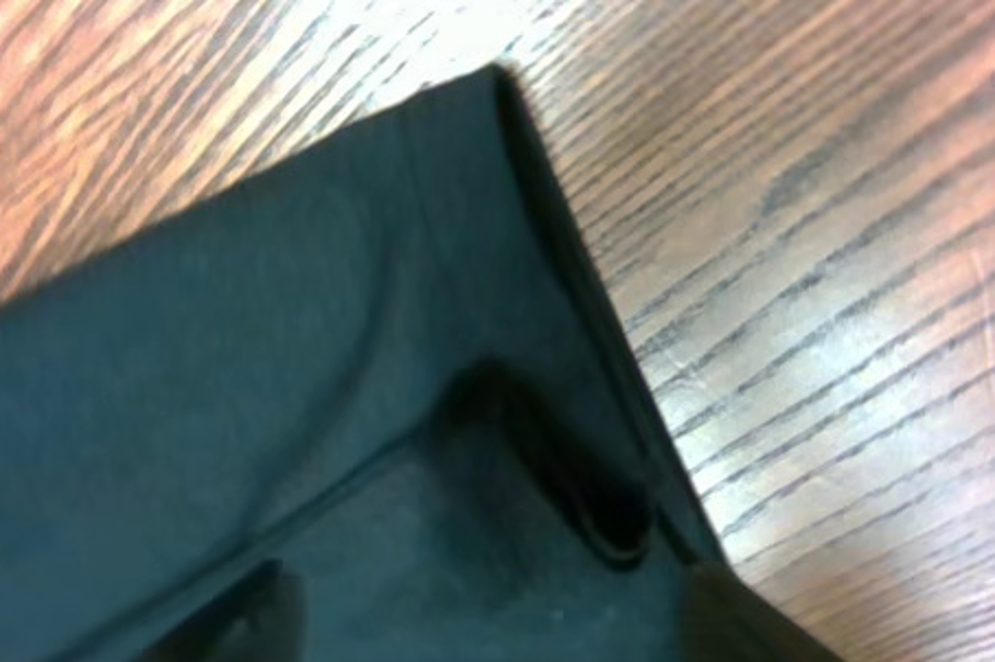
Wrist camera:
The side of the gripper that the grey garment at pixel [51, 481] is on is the left.
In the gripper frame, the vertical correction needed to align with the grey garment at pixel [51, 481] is 0.046 m down.
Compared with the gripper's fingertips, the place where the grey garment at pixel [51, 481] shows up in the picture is higher.
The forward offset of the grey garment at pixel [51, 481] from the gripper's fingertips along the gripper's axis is 0.089 m.
